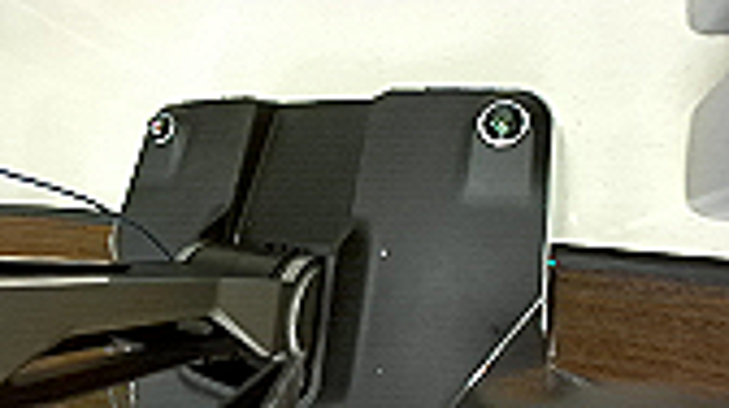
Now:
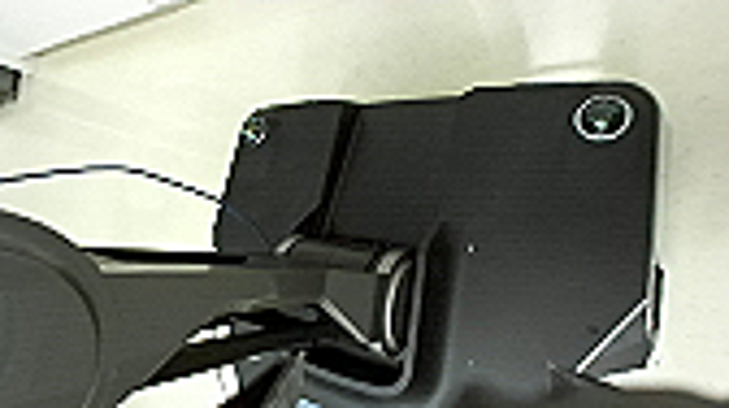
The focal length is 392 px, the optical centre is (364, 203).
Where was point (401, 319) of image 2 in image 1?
[309, 328]
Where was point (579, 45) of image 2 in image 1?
[489, 55]
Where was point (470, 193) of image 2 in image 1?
[382, 195]
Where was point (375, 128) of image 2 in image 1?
[291, 128]
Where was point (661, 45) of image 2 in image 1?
[559, 59]
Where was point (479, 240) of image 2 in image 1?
[391, 244]
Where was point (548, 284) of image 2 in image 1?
[455, 285]
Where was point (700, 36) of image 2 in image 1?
[591, 52]
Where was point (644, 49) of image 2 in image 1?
[545, 62]
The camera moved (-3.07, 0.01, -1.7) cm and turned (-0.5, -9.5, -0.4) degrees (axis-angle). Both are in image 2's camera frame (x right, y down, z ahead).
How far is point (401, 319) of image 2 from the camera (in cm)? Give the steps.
In image 1: (309, 328)
Lens distortion: small
With the camera's turn undone = (309, 328) rotated by (0.5, 9.5, 0.4) degrees = (374, 323)
Disparity in x = 374 - 401 = -27 px
Pixels from centre = 374 - 364 = 10 px
Depth = (focal length × move right - pixels from centre × move ahead) / disparity = (392 × (-3.07) - 10 × (-1.7)) / (-27) = (-1203.44 - (-17)) / (-27) = -1186.44 / (-27) = 43.9 cm
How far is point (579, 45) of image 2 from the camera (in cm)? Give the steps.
In image 1: (489, 55)
Lens distortion: small
With the camera's turn undone = (489, 55) rotated by (0.5, 9.5, 0.4) degrees = (567, 42)
Disparity in x = 567 - 579 = -12 px
Pixels from centre = 567 - 364 = 203 px
Depth = (focal length × move right - pixels from centre × move ahead) / disparity = (392 × (-3.07) - 203 × (-1.7)) / (-12) = (-1203.44 - (-345.1)) / (-12) = -858.34 / (-12) = 71.5 cm
